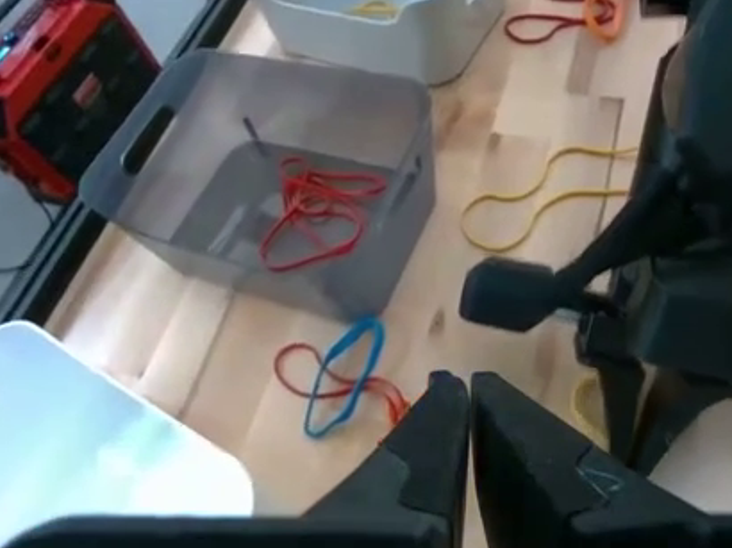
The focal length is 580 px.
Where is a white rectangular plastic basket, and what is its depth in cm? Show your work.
Pixel: (332, 27)
Edge pixels: (270, 25), (493, 25)
Span in pixels = 493 - 270 = 223 px
Real span: about 18.2 cm
Depth = focal length * real span / span in pixels = 580 * 18.2 / 223 = 47.3 cm
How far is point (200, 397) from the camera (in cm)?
35.8
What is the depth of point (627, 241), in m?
0.232
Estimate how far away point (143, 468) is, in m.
0.338
